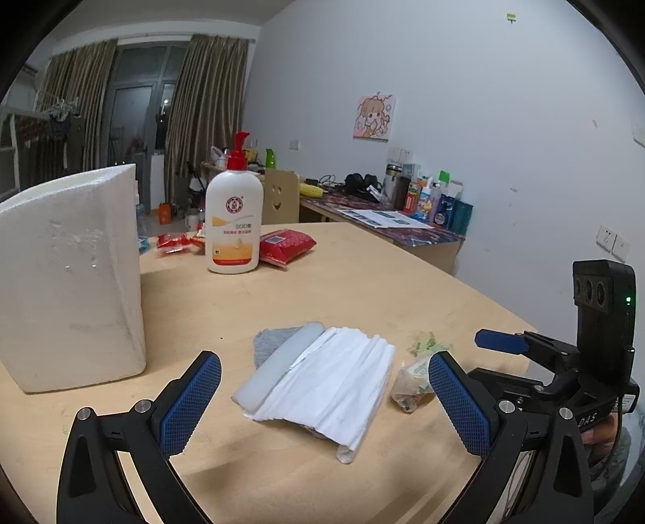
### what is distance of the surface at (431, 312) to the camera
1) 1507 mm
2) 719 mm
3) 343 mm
3)

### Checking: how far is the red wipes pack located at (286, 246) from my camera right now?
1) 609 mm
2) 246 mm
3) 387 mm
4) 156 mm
3)

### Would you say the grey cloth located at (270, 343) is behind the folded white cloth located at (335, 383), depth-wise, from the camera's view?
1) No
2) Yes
2)

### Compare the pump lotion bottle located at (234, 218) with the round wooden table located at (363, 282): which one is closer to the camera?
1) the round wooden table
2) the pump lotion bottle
2)

